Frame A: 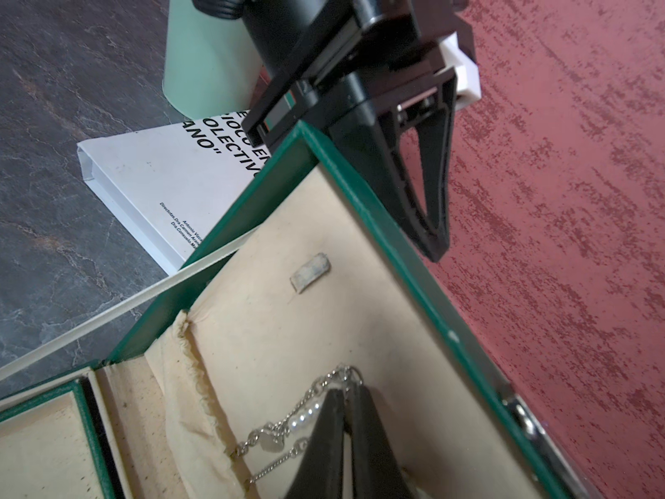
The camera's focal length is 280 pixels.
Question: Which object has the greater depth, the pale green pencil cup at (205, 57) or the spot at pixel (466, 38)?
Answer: The pale green pencil cup at (205, 57) is the farther one.

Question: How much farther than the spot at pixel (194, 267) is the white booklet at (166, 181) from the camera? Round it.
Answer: Close to 12 cm.

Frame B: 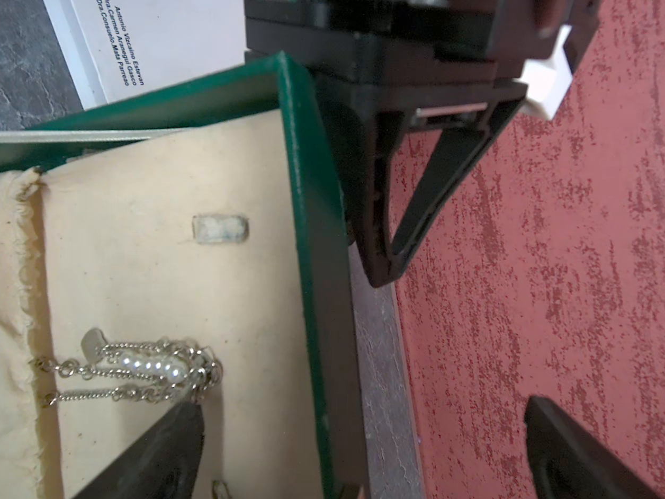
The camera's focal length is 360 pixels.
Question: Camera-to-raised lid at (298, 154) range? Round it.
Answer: It's 8 cm away.

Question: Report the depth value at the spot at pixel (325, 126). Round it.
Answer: I'd estimate 9 cm.

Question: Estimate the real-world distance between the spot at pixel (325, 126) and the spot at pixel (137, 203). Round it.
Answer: roughly 7 cm

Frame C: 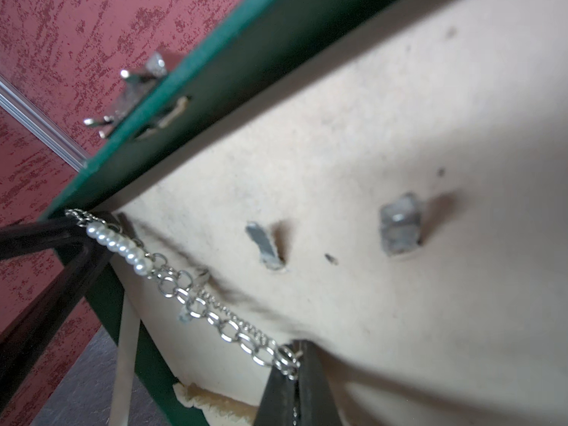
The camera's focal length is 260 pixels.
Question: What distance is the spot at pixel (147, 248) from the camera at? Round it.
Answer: 12 cm or so.

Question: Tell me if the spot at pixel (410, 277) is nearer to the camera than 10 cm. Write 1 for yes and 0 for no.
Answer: 1

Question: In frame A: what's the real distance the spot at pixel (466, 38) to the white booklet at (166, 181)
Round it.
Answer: Estimated: 25 cm.

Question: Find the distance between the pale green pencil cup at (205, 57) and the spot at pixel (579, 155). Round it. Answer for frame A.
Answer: approx 42 cm

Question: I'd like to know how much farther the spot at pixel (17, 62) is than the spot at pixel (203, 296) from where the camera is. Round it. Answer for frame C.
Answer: It's 40 cm deeper.

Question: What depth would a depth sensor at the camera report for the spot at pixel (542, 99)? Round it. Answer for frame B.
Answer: It's roughly 14 cm from the lens.

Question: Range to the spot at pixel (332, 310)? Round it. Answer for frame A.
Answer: That's 11 cm.

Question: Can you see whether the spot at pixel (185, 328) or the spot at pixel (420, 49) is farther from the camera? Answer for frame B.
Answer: I think the spot at pixel (185, 328).

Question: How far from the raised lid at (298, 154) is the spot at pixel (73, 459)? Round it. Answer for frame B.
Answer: Just about 15 cm.

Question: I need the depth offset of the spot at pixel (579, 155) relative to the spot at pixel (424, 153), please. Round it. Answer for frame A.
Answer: About 16 cm.

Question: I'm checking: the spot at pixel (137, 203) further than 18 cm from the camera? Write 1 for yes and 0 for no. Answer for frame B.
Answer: 0

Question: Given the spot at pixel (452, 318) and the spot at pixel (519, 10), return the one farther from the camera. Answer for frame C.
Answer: I'd go with the spot at pixel (452, 318).

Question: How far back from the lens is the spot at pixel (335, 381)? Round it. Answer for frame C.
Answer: Roughly 9 cm.

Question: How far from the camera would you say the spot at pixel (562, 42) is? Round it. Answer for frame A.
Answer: 27 cm or so.

